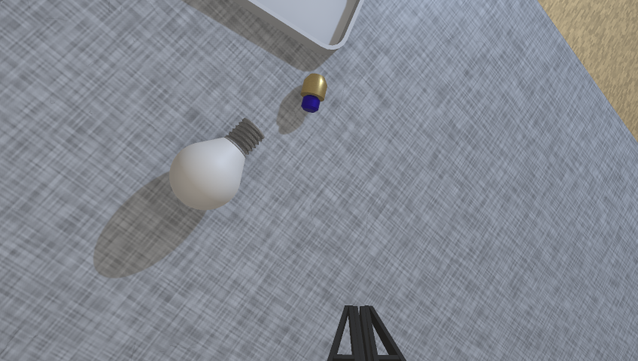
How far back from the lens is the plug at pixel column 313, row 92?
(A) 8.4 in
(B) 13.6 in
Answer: (B)
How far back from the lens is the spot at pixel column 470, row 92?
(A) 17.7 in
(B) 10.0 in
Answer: (A)
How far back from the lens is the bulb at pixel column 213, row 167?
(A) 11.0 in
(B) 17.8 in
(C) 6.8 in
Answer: (A)
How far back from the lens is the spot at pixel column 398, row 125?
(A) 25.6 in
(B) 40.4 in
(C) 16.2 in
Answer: (C)
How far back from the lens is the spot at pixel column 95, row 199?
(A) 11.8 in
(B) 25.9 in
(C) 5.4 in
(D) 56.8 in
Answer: (A)
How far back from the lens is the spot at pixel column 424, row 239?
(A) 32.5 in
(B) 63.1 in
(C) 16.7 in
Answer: (C)
